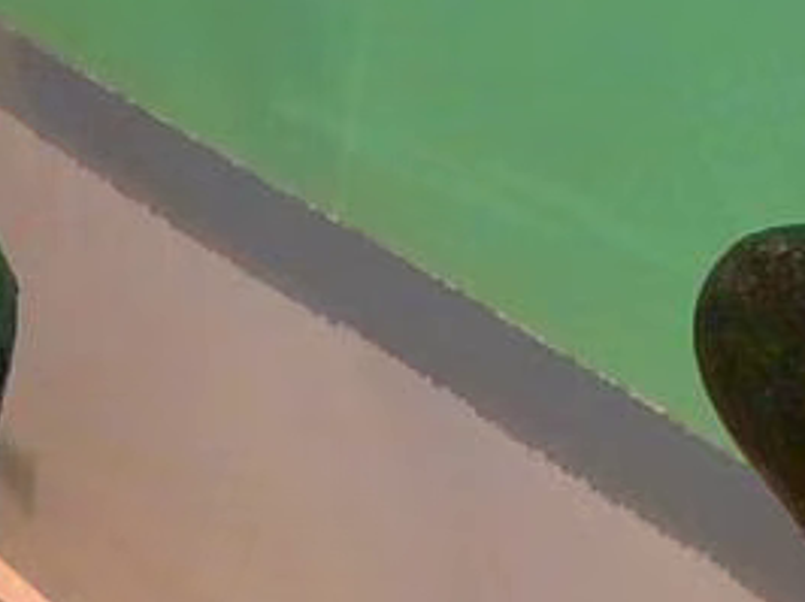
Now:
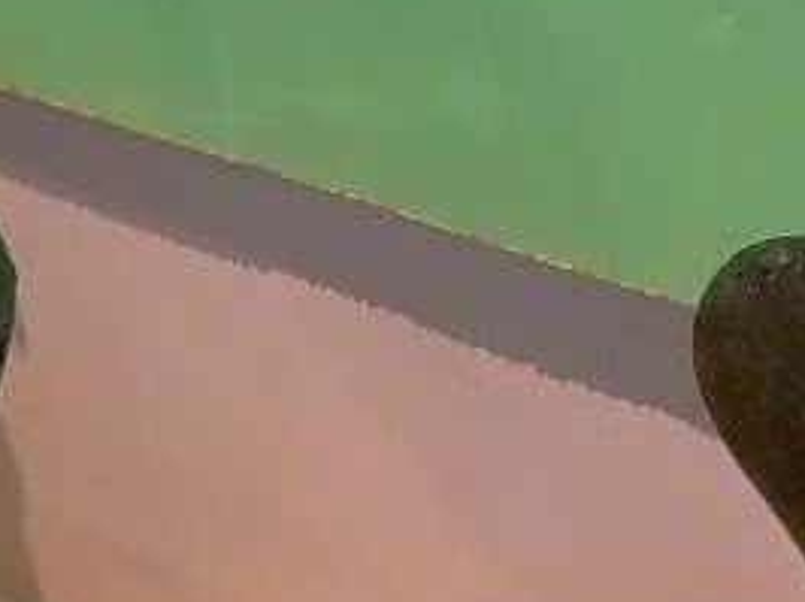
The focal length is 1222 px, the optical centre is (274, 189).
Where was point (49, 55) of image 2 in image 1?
[166, 74]
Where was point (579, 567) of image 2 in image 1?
out of view
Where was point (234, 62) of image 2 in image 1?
[359, 131]
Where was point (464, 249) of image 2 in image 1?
[544, 355]
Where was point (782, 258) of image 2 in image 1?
on the gripper
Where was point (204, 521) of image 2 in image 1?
[201, 524]
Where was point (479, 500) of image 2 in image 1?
[491, 581]
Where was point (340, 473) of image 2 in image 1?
[355, 519]
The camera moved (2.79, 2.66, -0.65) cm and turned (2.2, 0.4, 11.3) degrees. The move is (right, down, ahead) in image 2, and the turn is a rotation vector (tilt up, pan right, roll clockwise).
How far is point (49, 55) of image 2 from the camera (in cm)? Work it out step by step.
In image 1: (166, 74)
Lens distortion: small
Without the rotation = (166, 74) rotated by (-2.2, -0.4, -11.3) degrees = (142, 145)
Disparity in x = 142 − 49 = 93 px
Pixels from centre = 142 − 274 = -132 px
Depth = (focal length × move right − pixels from centre × move ahead) ÷ disparity = (1222 × 2.79 − (-132) × (-0.65)) ÷ 93 = (3409.38 − 85.8) ÷ 93 = 3323.58 ÷ 93 = 35.7 cm
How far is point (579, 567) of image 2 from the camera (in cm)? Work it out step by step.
In image 1: out of view, so can't triangulate
Depth by eye ≈ 41.8 cm
